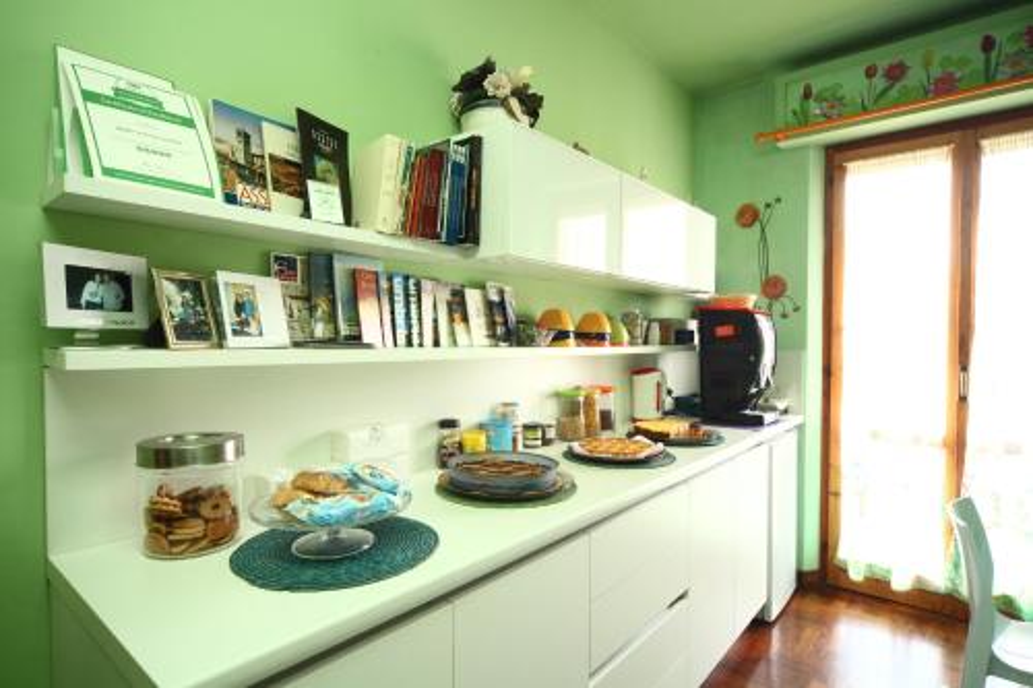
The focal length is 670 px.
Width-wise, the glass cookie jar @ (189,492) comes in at 177 mm.
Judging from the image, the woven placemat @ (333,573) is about 342 mm long.
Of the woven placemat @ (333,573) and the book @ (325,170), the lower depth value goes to the woven placemat.
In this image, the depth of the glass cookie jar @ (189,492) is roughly 1164 mm.
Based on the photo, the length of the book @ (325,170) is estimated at 237 mm.
